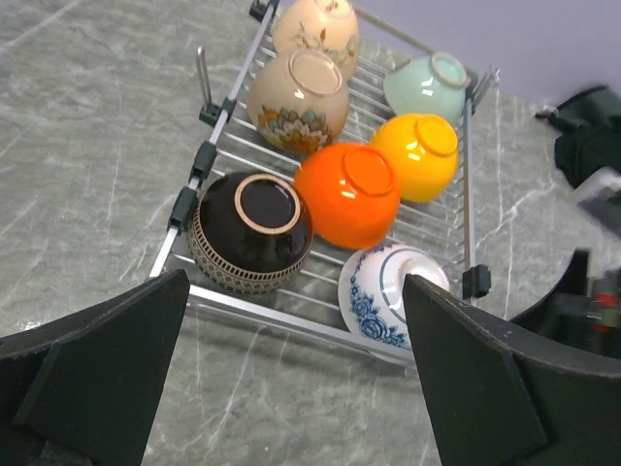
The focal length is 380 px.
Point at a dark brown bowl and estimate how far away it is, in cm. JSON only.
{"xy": [250, 230], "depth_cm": 28.3}
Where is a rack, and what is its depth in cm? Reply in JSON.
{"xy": [439, 227], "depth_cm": 50.6}
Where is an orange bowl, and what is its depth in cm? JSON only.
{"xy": [347, 183], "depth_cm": 35.0}
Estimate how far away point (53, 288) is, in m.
0.311
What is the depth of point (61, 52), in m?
0.400
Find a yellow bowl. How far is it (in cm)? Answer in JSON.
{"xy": [419, 143], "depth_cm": 40.8}
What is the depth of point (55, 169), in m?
0.350
